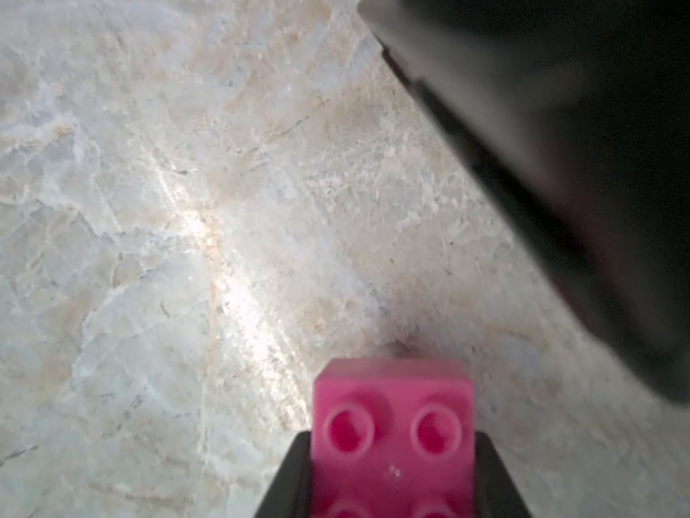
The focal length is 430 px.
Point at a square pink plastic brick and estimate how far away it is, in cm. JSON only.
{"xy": [393, 443], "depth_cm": 8.4}
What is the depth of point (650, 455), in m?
0.120
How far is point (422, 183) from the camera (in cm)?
12.3
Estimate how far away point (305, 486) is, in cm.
7.9
